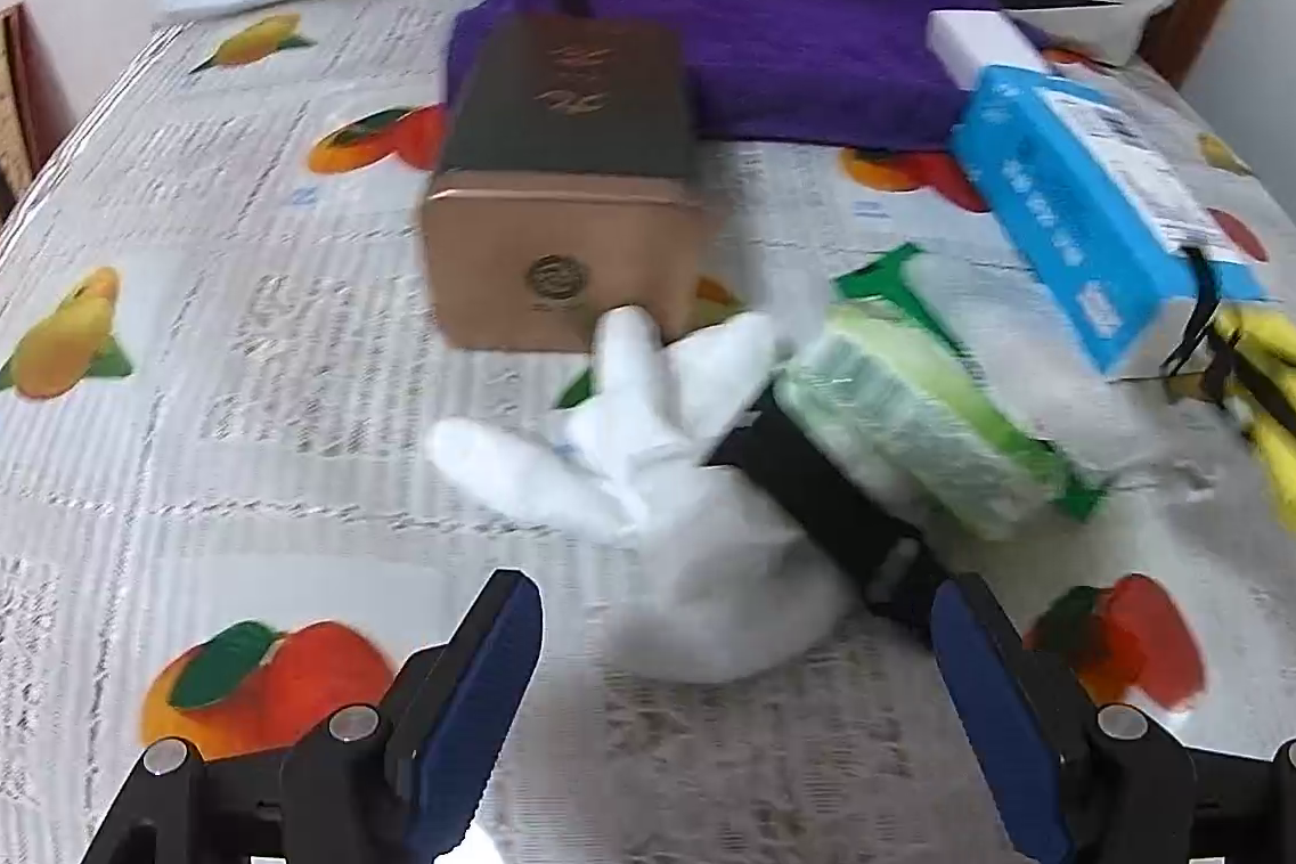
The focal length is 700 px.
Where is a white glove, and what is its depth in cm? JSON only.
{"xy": [739, 595], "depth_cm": 17.1}
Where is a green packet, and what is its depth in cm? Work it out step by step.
Pixel: (885, 384)
Opposite edges: (833, 305), (1011, 531)
Apparent span = sqrt((1011 - 833)^2 + (531 - 305)^2) = 288 px
Physical span ≈ 7.5 cm
Distance from the camera = focal length * physical span / apparent span = 700 * 7.5 / 288 = 18.2 cm
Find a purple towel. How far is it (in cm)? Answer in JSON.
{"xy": [803, 45], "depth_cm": 38.7}
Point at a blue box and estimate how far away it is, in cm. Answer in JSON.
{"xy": [1068, 173], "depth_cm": 26.1}
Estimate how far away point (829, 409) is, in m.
0.18
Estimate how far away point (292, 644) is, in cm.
14.5
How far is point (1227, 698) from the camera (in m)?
0.19
